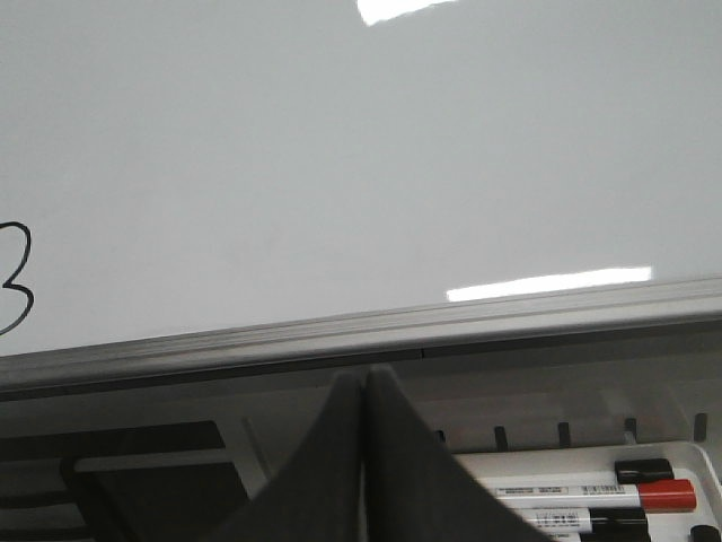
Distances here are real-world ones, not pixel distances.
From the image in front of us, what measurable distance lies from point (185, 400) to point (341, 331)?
0.13 metres

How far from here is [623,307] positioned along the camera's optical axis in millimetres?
263

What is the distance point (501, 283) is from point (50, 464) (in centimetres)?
37.7

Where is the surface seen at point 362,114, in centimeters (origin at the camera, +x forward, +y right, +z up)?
(30.4, -0.2, 7.9)

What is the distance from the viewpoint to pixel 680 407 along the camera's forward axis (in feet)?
1.09

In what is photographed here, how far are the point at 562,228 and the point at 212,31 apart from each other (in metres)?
0.23

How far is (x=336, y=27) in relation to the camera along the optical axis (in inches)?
12.27

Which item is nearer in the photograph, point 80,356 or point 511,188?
point 511,188

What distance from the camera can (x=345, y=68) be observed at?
1.013 ft

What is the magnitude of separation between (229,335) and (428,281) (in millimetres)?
116

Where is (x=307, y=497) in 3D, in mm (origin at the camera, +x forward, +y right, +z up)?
(70, -7, -30)

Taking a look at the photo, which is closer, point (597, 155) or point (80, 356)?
point (597, 155)

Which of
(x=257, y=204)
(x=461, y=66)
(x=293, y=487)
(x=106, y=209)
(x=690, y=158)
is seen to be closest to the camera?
(x=293, y=487)

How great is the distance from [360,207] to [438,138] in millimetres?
55

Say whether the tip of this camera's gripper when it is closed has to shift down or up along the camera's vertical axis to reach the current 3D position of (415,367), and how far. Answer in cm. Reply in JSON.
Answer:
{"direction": "down", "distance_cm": 2.8}

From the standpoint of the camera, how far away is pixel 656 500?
1.088 ft

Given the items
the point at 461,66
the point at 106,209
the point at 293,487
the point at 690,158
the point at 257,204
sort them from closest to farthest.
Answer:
the point at 293,487 → the point at 690,158 → the point at 461,66 → the point at 257,204 → the point at 106,209

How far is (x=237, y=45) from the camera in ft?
1.07

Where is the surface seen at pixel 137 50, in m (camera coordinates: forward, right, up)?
(0.343, -0.141, 0.128)

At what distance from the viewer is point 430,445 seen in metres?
0.08

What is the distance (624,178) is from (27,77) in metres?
0.37

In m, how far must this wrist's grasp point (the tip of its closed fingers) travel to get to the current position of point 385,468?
0.04

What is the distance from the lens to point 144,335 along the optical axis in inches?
12.77

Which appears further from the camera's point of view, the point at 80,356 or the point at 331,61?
the point at 80,356

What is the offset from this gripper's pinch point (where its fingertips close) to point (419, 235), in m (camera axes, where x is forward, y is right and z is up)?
(0.174, 0.028, 0.044)

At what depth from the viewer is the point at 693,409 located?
1.096ft

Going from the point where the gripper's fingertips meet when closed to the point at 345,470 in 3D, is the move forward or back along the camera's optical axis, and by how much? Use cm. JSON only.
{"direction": "back", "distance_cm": 4.1}
